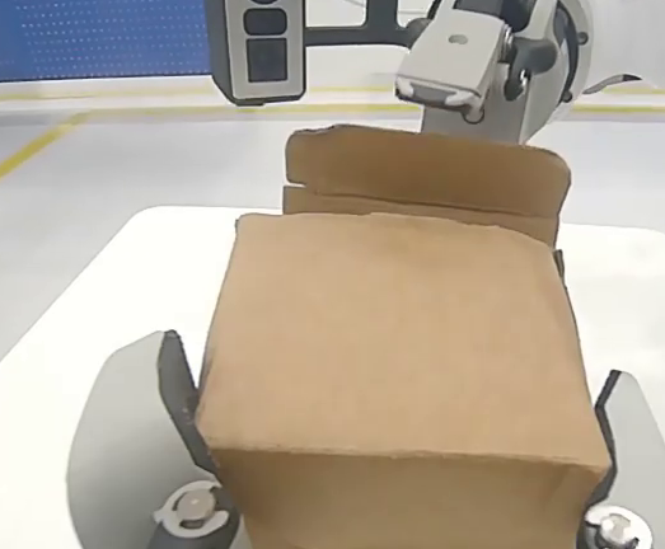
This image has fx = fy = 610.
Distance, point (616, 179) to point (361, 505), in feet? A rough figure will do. Approximately 8 feet
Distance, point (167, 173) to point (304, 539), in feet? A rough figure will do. Approximately 8 feet
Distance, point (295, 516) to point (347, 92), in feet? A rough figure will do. Approximately 11 feet
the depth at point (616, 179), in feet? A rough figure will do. Approximately 7 feet
